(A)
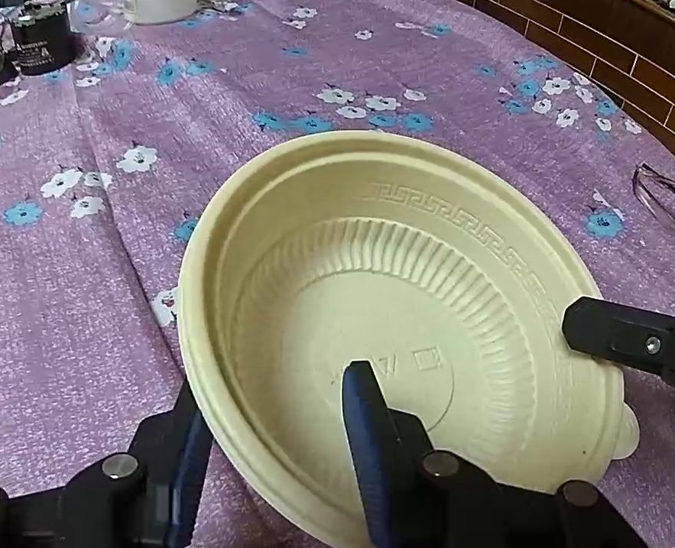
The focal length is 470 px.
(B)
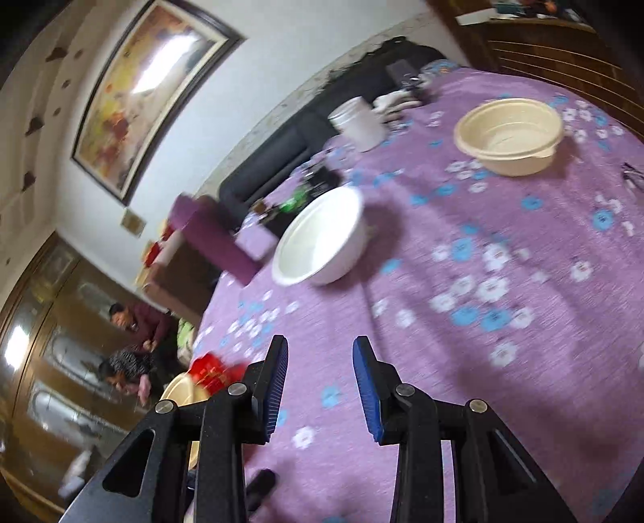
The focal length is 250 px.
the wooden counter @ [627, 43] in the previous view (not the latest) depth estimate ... 76.6 cm
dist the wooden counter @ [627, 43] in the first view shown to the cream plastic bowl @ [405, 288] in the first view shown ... 96.1 cm
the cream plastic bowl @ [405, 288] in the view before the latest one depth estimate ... 18.5 cm
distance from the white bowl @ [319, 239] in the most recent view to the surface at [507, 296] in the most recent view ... 27.5 cm
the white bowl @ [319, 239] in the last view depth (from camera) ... 37.4 cm
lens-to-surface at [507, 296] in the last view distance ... 15.6 cm
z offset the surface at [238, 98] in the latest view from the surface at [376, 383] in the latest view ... 127.7 cm
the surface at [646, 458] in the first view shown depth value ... 16.3 cm
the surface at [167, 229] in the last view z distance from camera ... 149.6 cm
